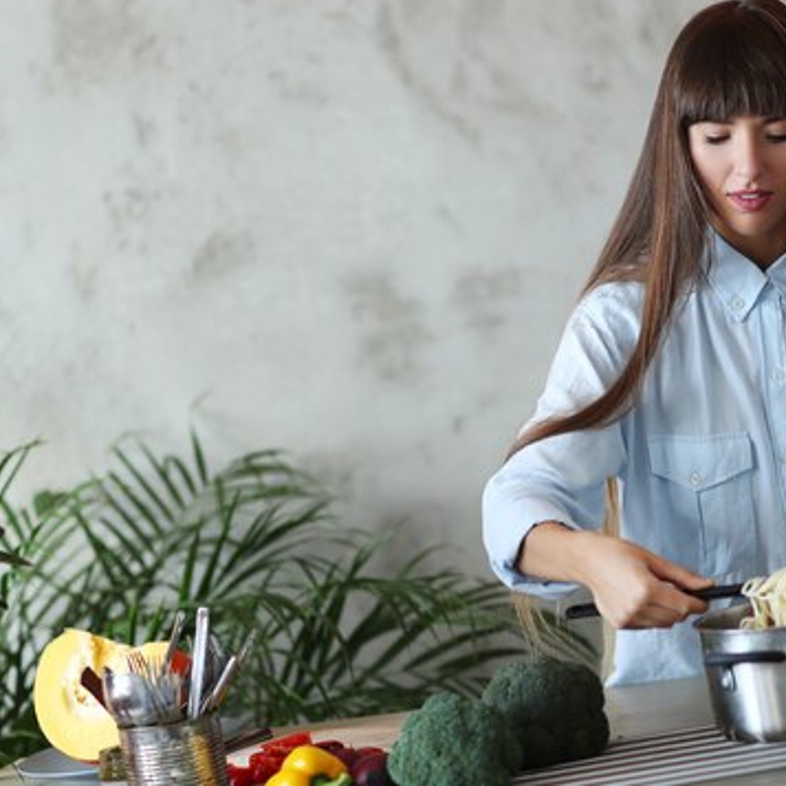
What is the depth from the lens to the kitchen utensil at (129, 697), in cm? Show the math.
Opposite edges: (128, 669), (128, 727)
True size across the line of sight ≈ 7.2 cm
Size in the image = 727 - 669 = 58 px
Focal length ≈ 1890 px
Distance = focal length * true size / size in the image = 1890 * 7.2 / 58 = 234.6 cm
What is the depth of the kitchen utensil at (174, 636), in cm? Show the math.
Opposite edges: (181, 610), (167, 669)
True size across the line of sight ≈ 7.6 cm
Size in the image = sqrt((181 - 167)^2 + (669 - 610)^2) = 61 px
Distance = focal length * true size / size in the image = 1890 * 7.6 / 61 = 235.5 cm
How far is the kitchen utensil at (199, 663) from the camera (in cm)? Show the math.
Opposite edges: (204, 607), (193, 719)
True size across the line of sight ≈ 14.1 cm
Size in the image = sqrt((204 - 193)^2 + (719 - 607)^2) = 113 px
Distance = focal length * true size / size in the image = 1890 * 14.1 / 113 = 235.8 cm
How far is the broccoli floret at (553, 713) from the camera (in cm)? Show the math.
Opposite edges: (482, 698), (605, 698)
True size across the line of sight ≈ 15.2 cm
Size in the image = 605 - 482 = 123 px
Distance = focal length * true size / size in the image = 1890 * 15.2 / 123 = 233.6 cm
